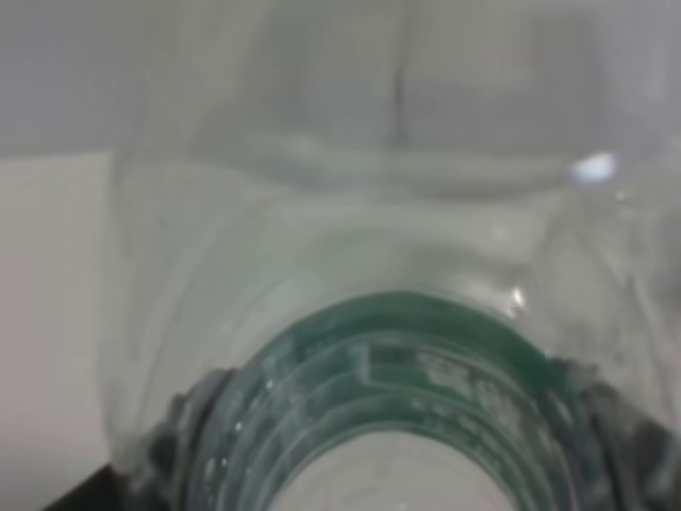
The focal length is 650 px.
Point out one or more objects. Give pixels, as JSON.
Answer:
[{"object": "bottle", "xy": [404, 362]}]

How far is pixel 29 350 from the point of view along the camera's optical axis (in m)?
0.254

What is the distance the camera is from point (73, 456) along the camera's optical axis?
22.7 centimetres

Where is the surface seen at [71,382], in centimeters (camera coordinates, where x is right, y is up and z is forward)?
(-10.1, -4.9, 24.7)

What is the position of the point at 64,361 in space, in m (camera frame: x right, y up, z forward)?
(-0.106, -0.042, 0.253)

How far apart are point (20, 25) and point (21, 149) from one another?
2.35 inches

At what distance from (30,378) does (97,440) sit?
0.127 feet

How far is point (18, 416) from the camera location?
0.234 metres

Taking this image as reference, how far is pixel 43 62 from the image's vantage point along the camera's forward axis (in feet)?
1.033

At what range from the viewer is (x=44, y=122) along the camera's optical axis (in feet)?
1.035

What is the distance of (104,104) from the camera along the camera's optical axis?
12.44 inches

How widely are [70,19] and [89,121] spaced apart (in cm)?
5.0

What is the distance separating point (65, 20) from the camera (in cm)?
31.5

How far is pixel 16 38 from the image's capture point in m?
0.314
